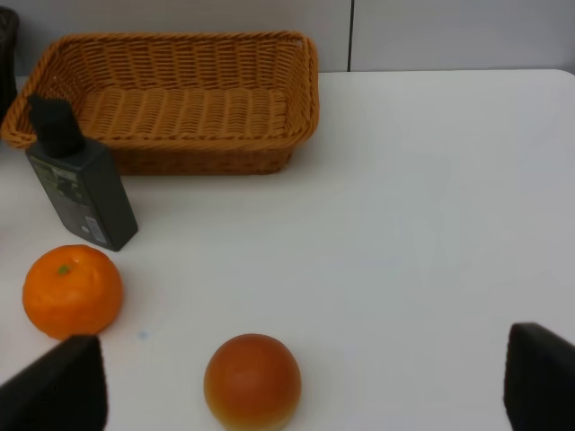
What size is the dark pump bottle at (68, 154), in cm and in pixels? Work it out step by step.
Actual size ≈ 14.8 cm
Endpoints: (36, 94), (119, 250)
Size in pixels = √((119 − 36)² + (250 − 94)²) = 177 px
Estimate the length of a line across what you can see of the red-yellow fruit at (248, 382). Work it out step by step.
Actual size ≈ 6.5 cm
Endpoints: (204, 382), (301, 382)
Size in pixels = 301 − 204 = 97 px
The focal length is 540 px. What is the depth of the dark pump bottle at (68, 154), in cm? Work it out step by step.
Depth = focal length × actual size ÷ size in pixels = 540 × 14.8 ÷ 177 = 45.2 cm
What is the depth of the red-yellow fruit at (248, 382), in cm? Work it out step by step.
Depth = focal length × actual size ÷ size in pixels = 540 × 6.5 ÷ 97 = 36.2 cm
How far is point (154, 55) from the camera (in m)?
0.618
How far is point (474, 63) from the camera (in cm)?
65.5
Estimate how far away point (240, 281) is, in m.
0.462
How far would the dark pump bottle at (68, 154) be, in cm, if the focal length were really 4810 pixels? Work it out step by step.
Depth = focal length × actual size ÷ size in pixels = 4810 × 14.8 ÷ 177 = 402.2 cm
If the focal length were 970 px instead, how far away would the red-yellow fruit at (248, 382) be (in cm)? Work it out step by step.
Depth = focal length × actual size ÷ size in pixels = 970 × 6.5 ÷ 97 = 65.0 cm
